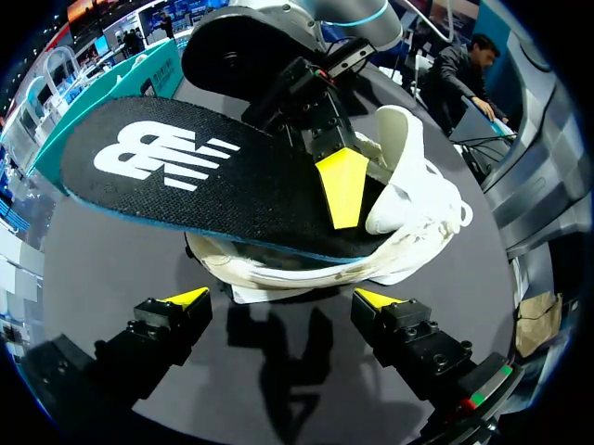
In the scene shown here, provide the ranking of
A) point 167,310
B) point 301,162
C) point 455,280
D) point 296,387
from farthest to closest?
point 455,280
point 296,387
point 301,162
point 167,310

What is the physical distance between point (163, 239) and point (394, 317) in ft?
0.771

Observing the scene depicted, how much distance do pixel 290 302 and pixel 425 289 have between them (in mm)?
157

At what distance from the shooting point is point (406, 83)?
1282 millimetres

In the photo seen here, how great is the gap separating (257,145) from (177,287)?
0.177 meters

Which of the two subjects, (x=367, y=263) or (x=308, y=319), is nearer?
(x=367, y=263)

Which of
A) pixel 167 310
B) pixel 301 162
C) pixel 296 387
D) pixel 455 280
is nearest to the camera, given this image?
pixel 167 310

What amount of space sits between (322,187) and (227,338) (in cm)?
16.3

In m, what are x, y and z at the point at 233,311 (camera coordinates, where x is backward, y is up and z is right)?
(-0.171, -0.086, -0.056)

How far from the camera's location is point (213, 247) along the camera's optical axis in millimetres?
97

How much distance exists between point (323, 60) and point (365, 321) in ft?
0.514

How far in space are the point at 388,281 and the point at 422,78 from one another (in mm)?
1725

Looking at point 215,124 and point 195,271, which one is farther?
point 195,271

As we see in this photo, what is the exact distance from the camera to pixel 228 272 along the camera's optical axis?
4.17 inches

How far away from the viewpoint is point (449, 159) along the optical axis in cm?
27.3

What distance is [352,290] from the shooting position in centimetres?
18.3

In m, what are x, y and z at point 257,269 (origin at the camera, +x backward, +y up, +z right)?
(-0.105, -0.026, -0.018)

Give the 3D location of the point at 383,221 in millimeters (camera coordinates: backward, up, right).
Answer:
(-95, 0, 49)

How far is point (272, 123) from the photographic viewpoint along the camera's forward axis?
0.127 meters

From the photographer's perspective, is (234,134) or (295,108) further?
(295,108)

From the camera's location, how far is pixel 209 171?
0.064 m

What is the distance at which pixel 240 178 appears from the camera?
0.071 m

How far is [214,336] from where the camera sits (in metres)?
0.158
